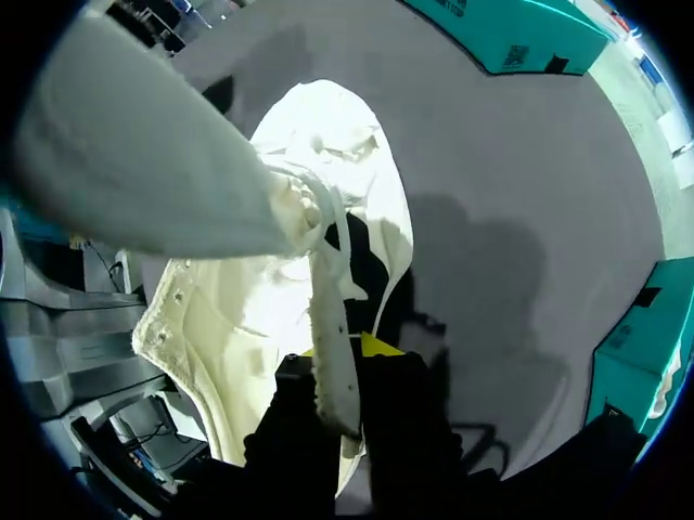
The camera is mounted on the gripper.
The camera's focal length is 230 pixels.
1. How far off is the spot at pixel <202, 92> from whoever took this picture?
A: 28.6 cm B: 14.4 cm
A
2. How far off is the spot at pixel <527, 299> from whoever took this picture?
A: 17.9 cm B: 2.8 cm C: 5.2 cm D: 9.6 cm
A
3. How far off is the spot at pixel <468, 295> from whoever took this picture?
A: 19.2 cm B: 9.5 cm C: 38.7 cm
A
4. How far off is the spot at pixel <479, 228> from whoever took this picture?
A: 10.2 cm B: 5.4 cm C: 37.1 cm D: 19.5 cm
D
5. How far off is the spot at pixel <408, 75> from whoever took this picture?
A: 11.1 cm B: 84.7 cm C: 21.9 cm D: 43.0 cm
C
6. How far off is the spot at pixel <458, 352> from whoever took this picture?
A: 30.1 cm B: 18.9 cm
B
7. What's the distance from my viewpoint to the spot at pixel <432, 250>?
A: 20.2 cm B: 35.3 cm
A
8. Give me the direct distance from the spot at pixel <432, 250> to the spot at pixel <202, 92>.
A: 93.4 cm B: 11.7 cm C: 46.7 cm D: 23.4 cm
C
